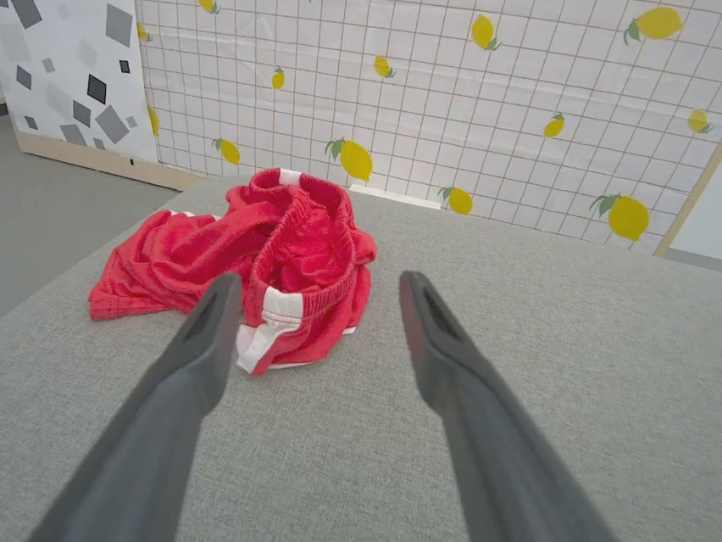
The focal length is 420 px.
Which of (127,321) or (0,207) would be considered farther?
(0,207)

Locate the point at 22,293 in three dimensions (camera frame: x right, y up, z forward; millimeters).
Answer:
(-712, -48, 785)

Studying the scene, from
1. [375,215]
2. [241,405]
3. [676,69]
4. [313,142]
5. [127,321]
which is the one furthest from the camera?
[313,142]

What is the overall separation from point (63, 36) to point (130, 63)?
0.701ft

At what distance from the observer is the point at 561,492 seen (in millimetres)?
74

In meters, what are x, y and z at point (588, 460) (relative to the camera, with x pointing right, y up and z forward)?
(0.122, -0.103, 0.244)

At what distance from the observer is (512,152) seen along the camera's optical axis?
0.915 meters

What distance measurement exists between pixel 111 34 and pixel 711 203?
1494 millimetres

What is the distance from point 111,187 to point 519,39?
1.108m

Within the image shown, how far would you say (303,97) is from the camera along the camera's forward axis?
3.092 feet

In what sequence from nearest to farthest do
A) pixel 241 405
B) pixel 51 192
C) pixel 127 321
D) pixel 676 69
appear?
pixel 241 405
pixel 127 321
pixel 676 69
pixel 51 192

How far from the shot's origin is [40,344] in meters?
0.255

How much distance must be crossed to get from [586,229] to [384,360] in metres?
0.841

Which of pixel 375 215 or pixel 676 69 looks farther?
pixel 676 69

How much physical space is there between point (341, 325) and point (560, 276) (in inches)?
8.95

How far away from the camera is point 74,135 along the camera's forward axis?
1140 mm

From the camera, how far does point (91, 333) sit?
0.268 m

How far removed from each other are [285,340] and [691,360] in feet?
0.952

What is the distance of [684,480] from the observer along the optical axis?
24.4 cm

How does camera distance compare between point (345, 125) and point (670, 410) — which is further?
point (345, 125)

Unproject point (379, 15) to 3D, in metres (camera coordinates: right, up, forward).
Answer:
(0.035, 0.508, 0.820)

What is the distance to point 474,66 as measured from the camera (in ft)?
2.755

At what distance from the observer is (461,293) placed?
0.353m
